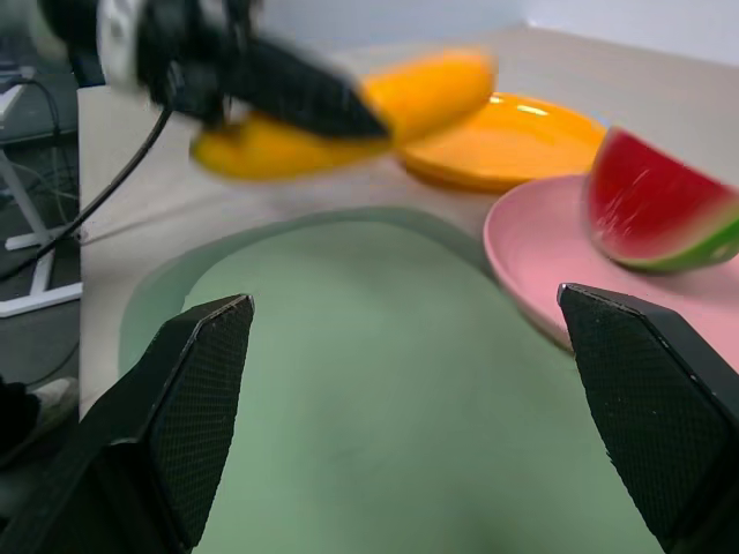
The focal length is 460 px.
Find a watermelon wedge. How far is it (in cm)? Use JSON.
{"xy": [661, 216], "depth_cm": 23.9}
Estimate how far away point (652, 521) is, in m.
0.07
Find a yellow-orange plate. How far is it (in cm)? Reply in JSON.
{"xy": [522, 139], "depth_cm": 41.3}
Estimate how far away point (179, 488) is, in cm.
6.4
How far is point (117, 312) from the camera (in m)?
0.25
